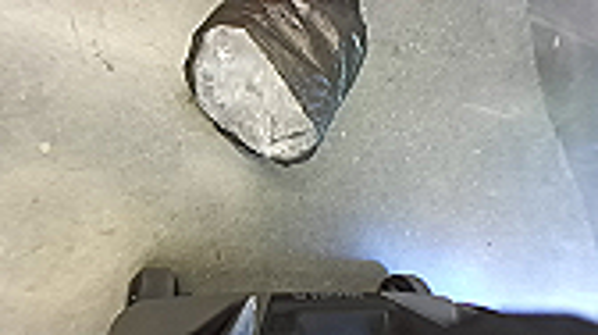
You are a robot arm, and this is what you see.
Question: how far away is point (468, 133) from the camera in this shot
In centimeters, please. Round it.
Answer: 104 centimeters

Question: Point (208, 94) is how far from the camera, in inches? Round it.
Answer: 23 inches

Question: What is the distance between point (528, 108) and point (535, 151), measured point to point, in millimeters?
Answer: 164 millimeters

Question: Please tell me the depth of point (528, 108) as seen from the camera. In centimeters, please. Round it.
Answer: 119 centimeters

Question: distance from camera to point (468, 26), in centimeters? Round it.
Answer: 104 centimeters

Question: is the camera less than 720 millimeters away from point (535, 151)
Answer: no

